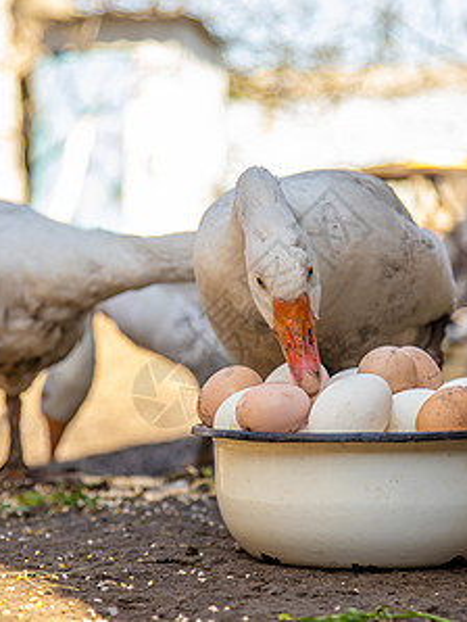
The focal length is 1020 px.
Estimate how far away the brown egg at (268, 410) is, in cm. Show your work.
Edges: (236, 407), (311, 407)
True size: about 19.5 cm
Size in the image = 311 - 236 = 75 px
Distance from the camera = focal length * true size / size in the image = 1020 * 19.5 / 75 = 265.2 cm
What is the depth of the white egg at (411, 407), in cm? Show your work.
Edges: (388, 431), (434, 390)
True size: about 16.5 cm
Size in the image = sqrt((434 - 388)^2 + (431 - 390)^2) = 62 px
Distance from the camera = focal length * true size / size in the image = 1020 * 16.5 / 62 = 271.5 cm
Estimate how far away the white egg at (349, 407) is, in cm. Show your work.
Edges: (312, 404), (391, 404)
True size: about 20.5 cm
Size in the image = 391 - 312 = 79 px
Distance from the camera = focal length * true size / size in the image = 1020 * 20.5 / 79 = 264.7 cm
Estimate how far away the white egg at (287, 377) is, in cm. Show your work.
Edges: (269, 374), (331, 379)
True size: about 18.3 cm
Size in the image = sqrt((331 - 269)^2 + (379 - 374)^2) = 62 px
Distance from the camera = focal length * true size / size in the image = 1020 * 18.3 / 62 = 301.1 cm
